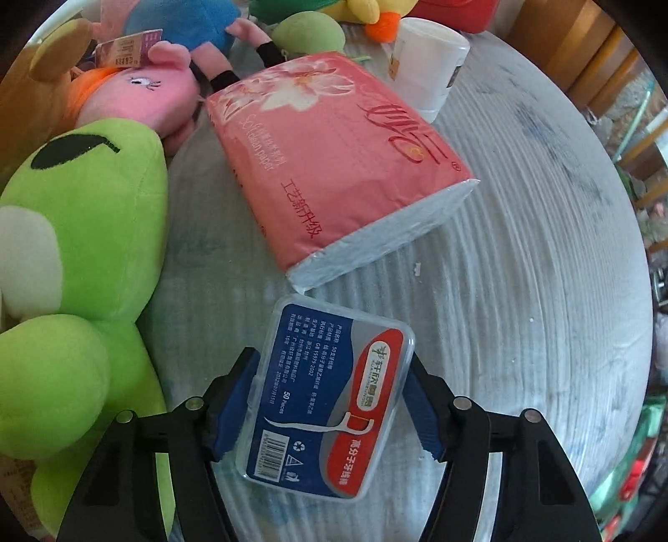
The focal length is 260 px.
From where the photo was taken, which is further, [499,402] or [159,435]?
[499,402]

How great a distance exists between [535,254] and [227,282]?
0.199 m

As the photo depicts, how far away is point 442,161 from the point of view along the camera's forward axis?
88 millimetres

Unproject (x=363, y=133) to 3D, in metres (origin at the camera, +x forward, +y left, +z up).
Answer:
(0.091, -0.014, 0.062)

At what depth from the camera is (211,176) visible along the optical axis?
0.456ft

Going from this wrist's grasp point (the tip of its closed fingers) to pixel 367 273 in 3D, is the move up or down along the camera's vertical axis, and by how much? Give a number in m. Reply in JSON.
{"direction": "up", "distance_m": 0.043}

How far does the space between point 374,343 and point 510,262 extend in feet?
0.371

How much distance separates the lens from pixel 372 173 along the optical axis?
8.8 cm

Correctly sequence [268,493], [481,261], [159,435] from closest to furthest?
[159,435] → [268,493] → [481,261]

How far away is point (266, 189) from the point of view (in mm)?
88

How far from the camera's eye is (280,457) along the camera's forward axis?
3.20 inches

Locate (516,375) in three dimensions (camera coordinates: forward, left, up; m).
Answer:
(0.121, -0.116, -0.055)

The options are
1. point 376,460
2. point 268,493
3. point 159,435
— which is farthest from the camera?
point 268,493

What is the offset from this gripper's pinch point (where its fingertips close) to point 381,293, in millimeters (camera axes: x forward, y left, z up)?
(2, -26, 32)

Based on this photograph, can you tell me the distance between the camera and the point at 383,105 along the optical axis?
94mm

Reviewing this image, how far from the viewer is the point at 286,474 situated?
79 mm

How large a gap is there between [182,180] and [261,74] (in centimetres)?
8.5

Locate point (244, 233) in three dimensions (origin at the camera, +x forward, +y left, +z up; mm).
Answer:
(132, 46, 28)

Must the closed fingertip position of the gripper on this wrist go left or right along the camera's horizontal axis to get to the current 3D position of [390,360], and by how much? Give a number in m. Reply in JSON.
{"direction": "right", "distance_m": 0.022}

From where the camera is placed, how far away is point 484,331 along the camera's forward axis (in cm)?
12.6

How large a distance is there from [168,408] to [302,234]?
0.124m

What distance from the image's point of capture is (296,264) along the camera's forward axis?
8.5 centimetres

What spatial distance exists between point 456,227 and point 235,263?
5.07 inches

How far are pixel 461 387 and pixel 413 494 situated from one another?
69 mm

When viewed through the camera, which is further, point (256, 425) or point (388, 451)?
point (388, 451)

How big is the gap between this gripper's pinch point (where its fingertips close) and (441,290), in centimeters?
7.0
